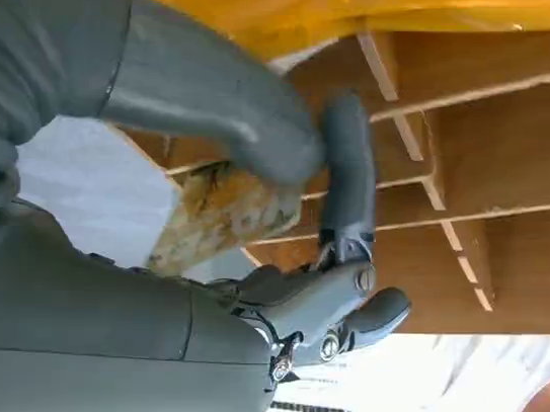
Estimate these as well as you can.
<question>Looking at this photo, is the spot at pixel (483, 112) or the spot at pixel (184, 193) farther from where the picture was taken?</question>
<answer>The spot at pixel (184, 193) is deeper.</answer>
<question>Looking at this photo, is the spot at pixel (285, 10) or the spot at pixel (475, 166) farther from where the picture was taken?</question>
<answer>The spot at pixel (475, 166) is deeper.</answer>
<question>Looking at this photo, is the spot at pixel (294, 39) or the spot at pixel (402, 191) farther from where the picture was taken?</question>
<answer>The spot at pixel (402, 191) is deeper.</answer>
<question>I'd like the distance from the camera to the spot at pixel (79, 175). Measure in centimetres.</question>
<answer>Roughly 281.6cm.</answer>
